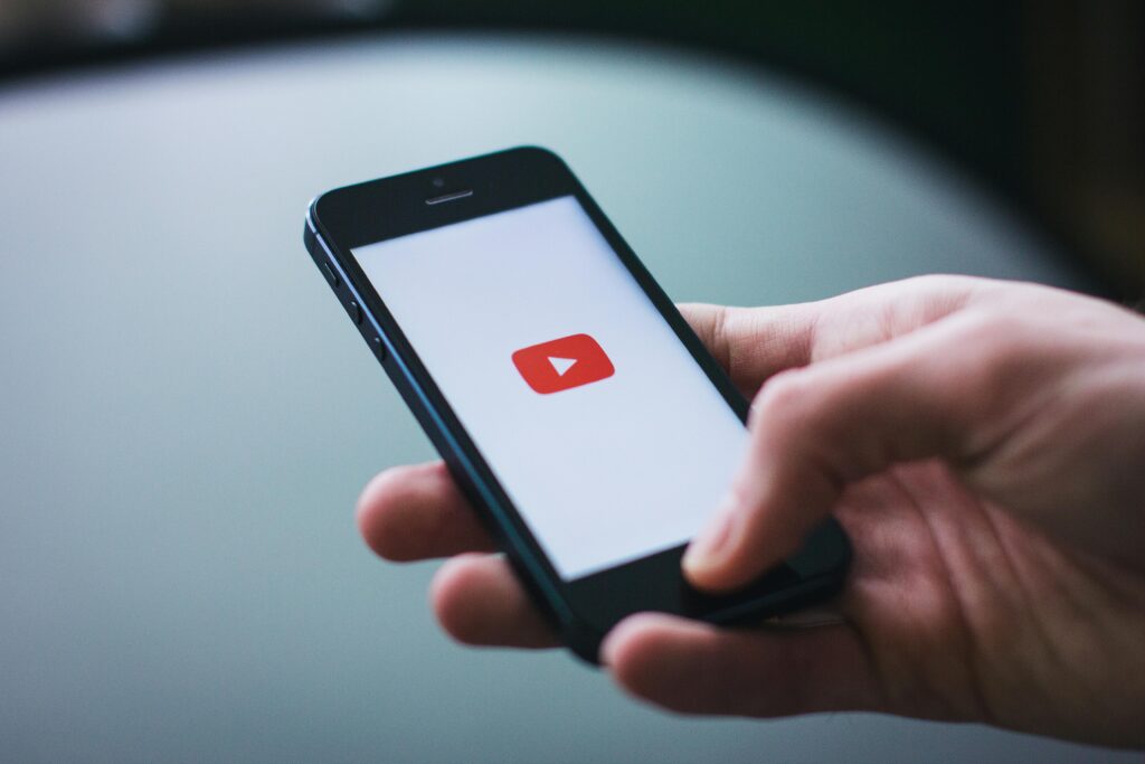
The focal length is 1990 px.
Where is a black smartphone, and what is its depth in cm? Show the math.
Location: (556, 386)
Opposite edges: (390, 180), (744, 620)
Size in pixels = √((744 − 390)² + (620 − 180)²) = 565 px
Physical size ≈ 11.9 cm
Depth = focal length × physical size ÷ size in pixels = 1990 × 11.9 ÷ 565 = 41.9 cm
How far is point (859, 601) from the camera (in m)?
0.398
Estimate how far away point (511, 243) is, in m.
0.447
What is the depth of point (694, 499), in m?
0.406
